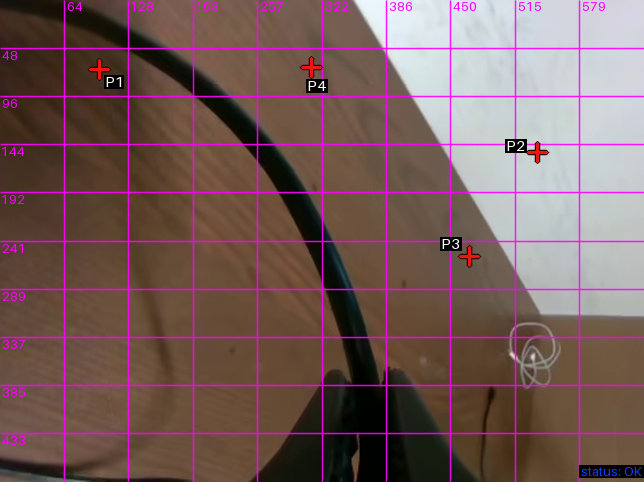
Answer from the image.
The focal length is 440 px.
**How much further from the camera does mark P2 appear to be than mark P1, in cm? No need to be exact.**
32 centimetres.

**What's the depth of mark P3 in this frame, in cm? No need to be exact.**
Estimated at 71 centimetres.

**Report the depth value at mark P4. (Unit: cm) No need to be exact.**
It's 43 centimetres away.

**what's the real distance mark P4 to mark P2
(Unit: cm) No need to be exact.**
Around 37 centimetres, point to point.

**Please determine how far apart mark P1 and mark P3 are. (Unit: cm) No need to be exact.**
My estimate is 59 centimetres.

